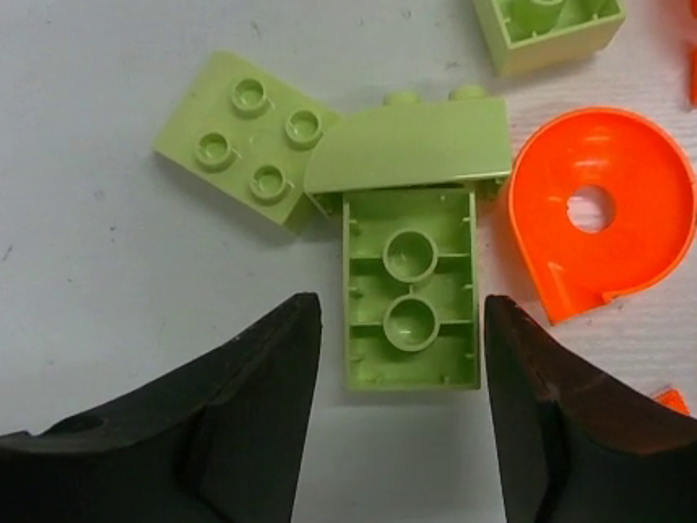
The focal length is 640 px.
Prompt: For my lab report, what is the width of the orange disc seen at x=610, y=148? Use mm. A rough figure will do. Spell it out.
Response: forty-six millimetres

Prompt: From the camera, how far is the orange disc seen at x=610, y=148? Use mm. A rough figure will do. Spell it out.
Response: one hundred sixty-two millimetres

